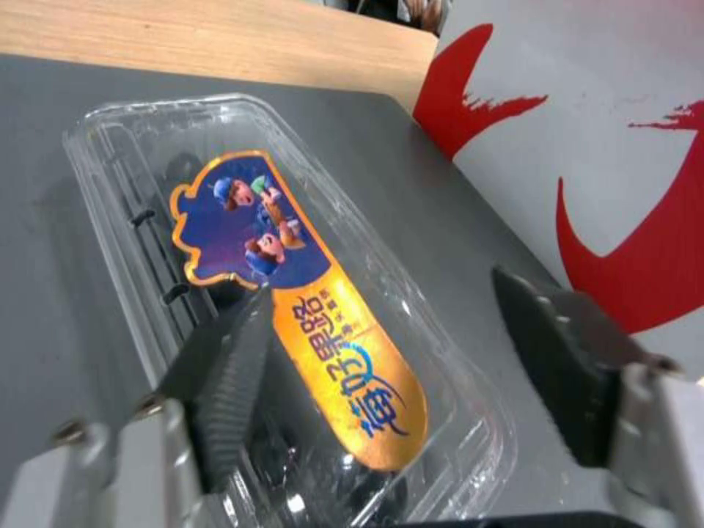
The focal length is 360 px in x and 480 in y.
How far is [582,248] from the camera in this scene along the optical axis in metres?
0.271

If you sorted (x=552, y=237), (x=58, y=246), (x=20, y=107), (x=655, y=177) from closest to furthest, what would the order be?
1. (x=58, y=246)
2. (x=20, y=107)
3. (x=655, y=177)
4. (x=552, y=237)

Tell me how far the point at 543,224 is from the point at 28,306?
323 mm

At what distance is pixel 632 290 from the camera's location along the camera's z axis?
249mm

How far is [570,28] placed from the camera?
9.62 inches

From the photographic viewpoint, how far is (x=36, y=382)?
4.56 inches

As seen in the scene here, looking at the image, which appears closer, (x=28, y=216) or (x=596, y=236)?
(x=28, y=216)

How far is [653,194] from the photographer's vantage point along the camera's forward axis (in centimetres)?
22.5

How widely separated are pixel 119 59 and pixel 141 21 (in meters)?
0.055

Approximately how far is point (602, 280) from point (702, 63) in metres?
0.115

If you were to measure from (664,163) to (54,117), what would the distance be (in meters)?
0.351

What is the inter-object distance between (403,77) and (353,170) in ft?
0.753

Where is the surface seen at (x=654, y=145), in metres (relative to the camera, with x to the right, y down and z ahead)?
(0.188, -0.058, 0.218)

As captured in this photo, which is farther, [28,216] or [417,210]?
[417,210]

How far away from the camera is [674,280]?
8.93 inches

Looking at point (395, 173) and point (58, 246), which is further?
point (395, 173)

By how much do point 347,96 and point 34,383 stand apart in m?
0.313

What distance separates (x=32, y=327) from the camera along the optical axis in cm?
12.5

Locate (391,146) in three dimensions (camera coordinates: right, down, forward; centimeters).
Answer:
(3.9, -8.8, 33.8)

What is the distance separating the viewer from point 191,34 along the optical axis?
0.293m

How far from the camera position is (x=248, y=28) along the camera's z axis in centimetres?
33.7

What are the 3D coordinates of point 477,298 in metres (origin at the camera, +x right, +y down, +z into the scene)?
(0.088, 0.014, 0.246)

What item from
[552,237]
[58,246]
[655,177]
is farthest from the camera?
[552,237]
